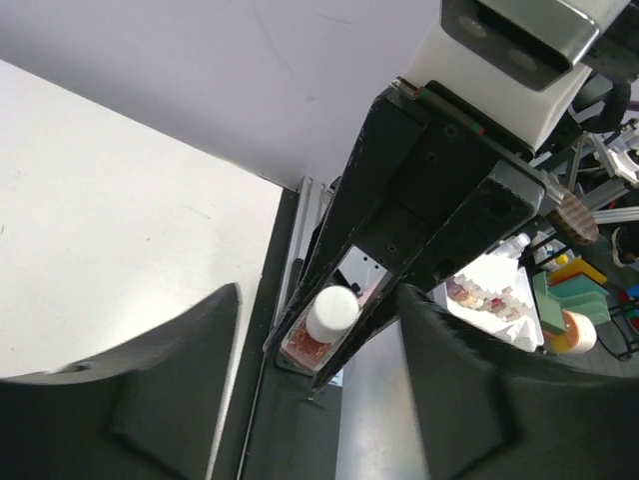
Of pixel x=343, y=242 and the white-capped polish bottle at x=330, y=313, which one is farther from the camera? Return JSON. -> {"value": "pixel x=343, y=242"}
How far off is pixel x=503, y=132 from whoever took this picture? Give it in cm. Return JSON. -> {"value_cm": 15.0}
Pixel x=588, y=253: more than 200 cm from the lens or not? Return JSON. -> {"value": true}
